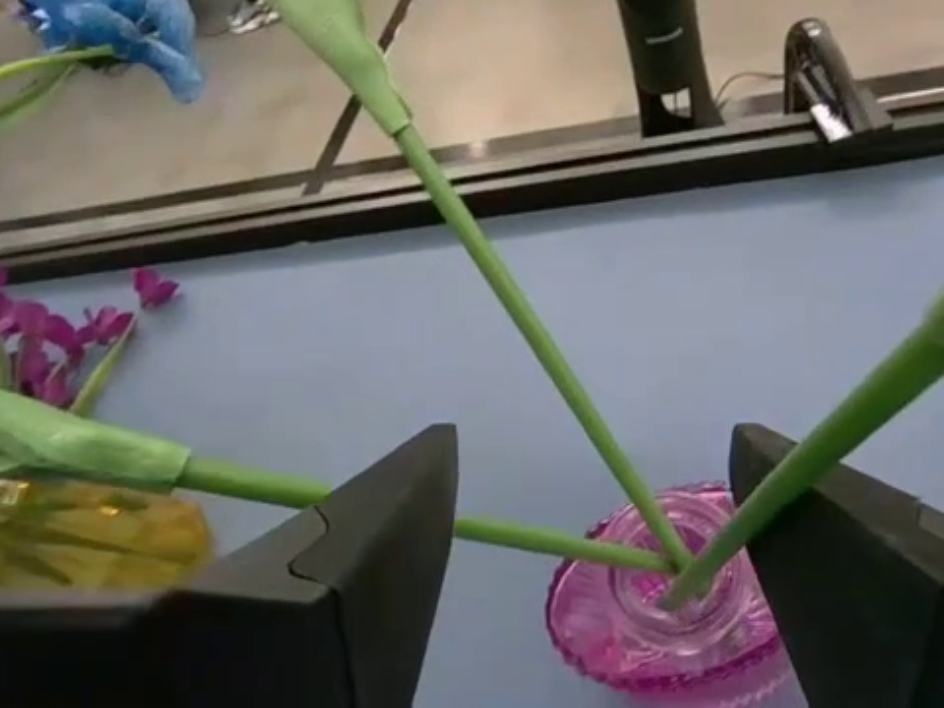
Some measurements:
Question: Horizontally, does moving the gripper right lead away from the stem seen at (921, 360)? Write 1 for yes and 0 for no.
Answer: 0

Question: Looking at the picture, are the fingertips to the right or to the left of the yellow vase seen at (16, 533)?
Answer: right

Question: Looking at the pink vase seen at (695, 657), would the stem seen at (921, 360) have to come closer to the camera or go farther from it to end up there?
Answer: farther

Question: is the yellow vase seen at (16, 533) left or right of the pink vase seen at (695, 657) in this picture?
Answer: left

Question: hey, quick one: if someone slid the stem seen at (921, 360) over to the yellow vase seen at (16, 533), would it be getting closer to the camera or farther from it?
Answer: farther

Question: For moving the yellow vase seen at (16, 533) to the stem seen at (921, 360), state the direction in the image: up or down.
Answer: up

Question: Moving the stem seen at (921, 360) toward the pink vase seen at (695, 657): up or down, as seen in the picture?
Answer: down

